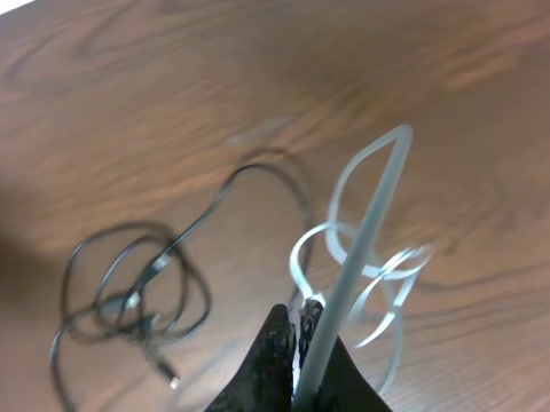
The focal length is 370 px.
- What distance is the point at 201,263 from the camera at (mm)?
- 448mm
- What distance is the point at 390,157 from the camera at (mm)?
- 438mm
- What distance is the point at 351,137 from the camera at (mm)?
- 448mm
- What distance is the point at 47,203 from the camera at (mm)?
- 484mm
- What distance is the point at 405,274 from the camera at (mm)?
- 418mm
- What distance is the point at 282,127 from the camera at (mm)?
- 460mm
